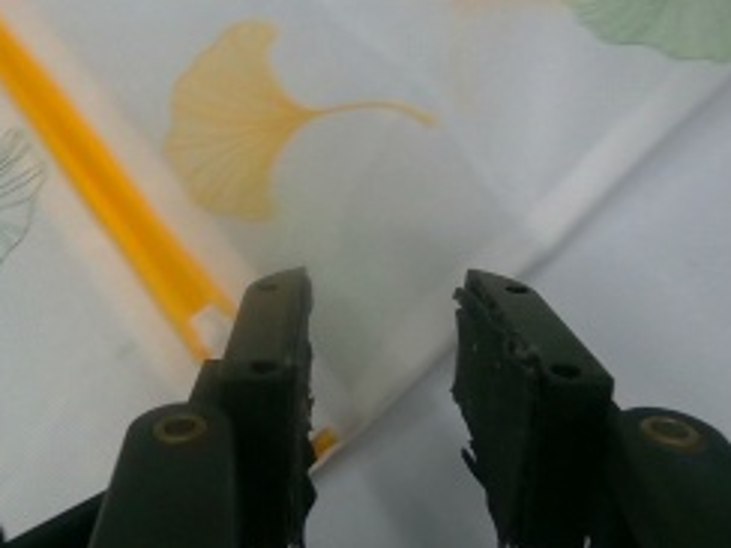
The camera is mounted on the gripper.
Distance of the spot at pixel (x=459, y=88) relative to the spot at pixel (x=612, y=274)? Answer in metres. That's roughly 0.061 metres.
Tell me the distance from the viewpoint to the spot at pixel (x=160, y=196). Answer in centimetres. Depth: 15.8 centimetres.
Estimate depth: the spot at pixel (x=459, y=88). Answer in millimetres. 174 millimetres or so.
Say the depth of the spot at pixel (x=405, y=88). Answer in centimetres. 17.3 centimetres or so.
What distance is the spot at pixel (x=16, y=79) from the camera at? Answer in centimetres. 16.5 centimetres or so.
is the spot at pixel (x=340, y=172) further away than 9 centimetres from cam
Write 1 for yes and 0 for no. 1
